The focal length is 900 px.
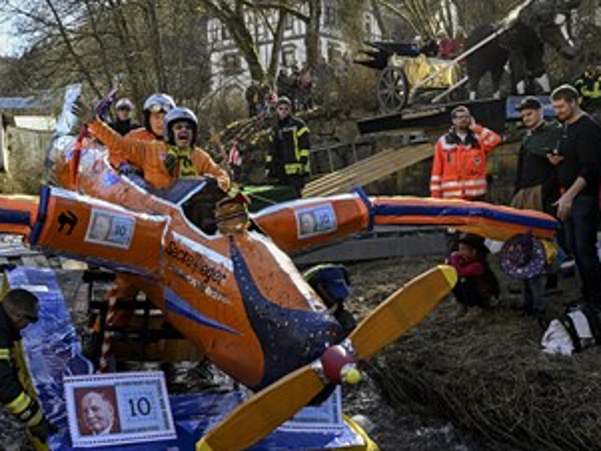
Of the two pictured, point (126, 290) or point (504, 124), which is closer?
point (126, 290)

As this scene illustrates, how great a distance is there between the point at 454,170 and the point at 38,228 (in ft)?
15.8

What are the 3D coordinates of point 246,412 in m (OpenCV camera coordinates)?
(-0.28, 0.96, 4.61)

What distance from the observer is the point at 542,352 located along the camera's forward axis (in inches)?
279

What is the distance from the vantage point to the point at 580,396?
615 cm

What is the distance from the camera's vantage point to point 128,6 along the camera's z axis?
3048 centimetres

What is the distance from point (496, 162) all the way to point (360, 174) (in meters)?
2.05

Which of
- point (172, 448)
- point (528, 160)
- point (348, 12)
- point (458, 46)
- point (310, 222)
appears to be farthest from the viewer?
point (348, 12)

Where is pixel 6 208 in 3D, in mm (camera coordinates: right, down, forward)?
(-2127, -123, 6388)

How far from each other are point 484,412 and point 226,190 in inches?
97.4

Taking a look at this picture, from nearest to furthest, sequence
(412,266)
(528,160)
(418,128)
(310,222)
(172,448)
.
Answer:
(172,448)
(310,222)
(528,160)
(412,266)
(418,128)

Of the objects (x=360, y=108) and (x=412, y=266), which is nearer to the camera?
(x=412, y=266)

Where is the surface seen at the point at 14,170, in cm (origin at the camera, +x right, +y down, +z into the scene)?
(-1340, -258, 4135)

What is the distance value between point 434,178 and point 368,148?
8461mm

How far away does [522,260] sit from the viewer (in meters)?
7.74

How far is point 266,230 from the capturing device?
6.83 meters

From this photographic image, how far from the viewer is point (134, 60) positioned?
30947 mm

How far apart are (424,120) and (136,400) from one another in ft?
36.3

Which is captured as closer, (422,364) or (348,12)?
(422,364)

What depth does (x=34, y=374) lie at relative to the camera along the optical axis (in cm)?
635

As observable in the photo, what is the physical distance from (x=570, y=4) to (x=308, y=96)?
9.83m

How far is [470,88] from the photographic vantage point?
15348mm

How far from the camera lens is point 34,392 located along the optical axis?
5.91 metres
